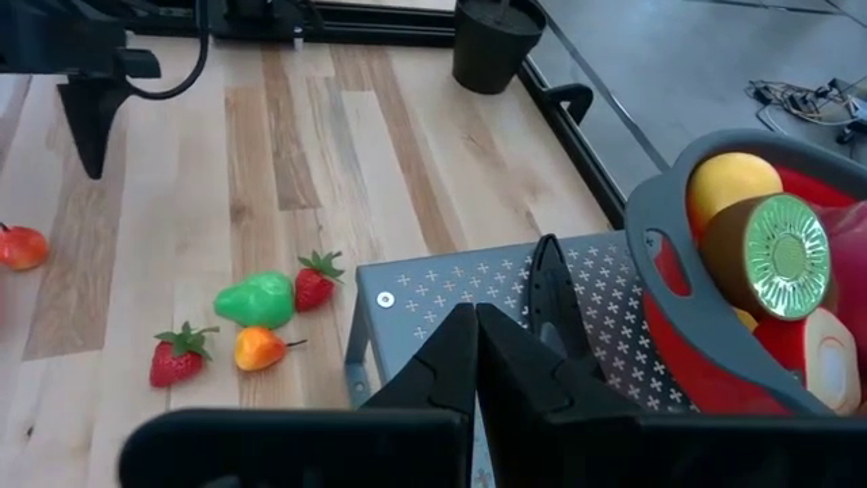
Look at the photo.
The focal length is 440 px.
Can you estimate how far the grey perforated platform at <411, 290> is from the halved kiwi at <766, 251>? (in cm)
15.9 cm

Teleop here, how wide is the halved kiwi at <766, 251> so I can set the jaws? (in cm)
4.8 cm

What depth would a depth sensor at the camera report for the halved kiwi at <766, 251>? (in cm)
17.1 cm

